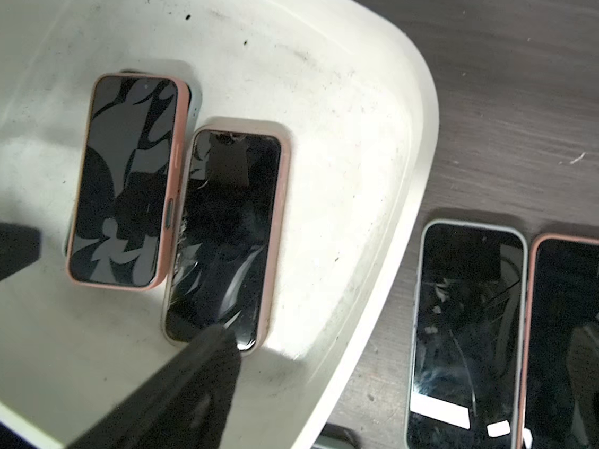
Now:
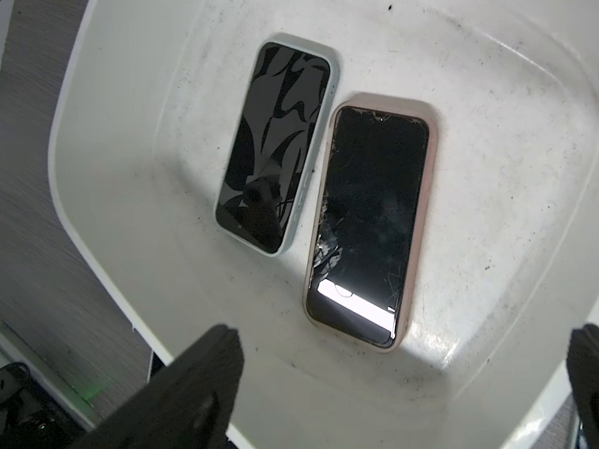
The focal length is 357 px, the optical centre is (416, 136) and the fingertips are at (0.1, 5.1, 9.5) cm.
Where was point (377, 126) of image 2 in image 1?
[234, 146]
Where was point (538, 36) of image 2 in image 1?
[364, 67]
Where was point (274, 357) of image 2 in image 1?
[127, 383]
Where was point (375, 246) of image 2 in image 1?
[234, 257]
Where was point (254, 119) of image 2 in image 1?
[110, 150]
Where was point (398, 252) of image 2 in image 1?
[257, 258]
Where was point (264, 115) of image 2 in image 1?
[126, 145]
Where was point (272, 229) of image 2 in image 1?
[130, 256]
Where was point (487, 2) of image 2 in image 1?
[323, 40]
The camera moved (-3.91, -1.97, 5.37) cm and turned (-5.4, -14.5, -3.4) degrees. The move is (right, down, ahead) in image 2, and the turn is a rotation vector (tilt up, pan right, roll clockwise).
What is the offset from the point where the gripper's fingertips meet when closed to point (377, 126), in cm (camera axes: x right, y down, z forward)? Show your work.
Same point in image 1: (234, 146)
Lens distortion: small
Without the rotation = (234, 146) rotated by (5.4, 14.5, 3.4) degrees = (337, 105)
Disparity in x = 337 - 377 = -40 px
Pixels from centre = 337 - 416 = -79 px
Depth = (focal length * move right - pixels from centre * move ahead) / disparity = (357 * (-3.91) - (-79) * 5.37) / (-40) = (-1395.87 - (-424.23)) / (-40) = -971.64 / (-40) = 24.3 cm
Right of the camera = (x - centre x) * depth / focal length = (377 - 416) * 24.3 / 357 = -2.7 cm
Down from the camera = (y - centre y) * depth / focal length = (126 - 136) * 24.3 / 357 = -0.7 cm
Offset = (right, down, depth) - fingertips = (-2.7, -0.7, 24.3) - (0.1, 5.1, 9.5) = (-2.8, -5.8, 14.8) cm
If I closed now, would that point be between the fingertips? no
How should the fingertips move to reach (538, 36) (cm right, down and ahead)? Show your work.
Same point in image 1: (364, 67)
Lens distortion: small
Without the rotation = (364, 67) rotated by (5.4, 14.5, 3.4) degrees = (460, 31)
Disparity in x = 460 - 538 = -78 px
Pixels from centre = 460 - 416 = 44 px
Depth = (focal length * move right - pixels from centre * move ahead) / disparity = (357 * (-3.91) - 44 * 5.37) / (-78) = (-1395.87 - 236.28) / (-78) = -1632.15 / (-78) = 20.9 cm
Right of the camera ≈ 7.2 cm
Down from the camera ≈ -5.5 cm
Offset = (right, down, depth) - fingertips = (7.2, -5.5, 20.9) - (0.1, 5.1, 9.5) = (7.1, -10.6, 11.4) cm
If I closed now, would that point be between the fingertips? no
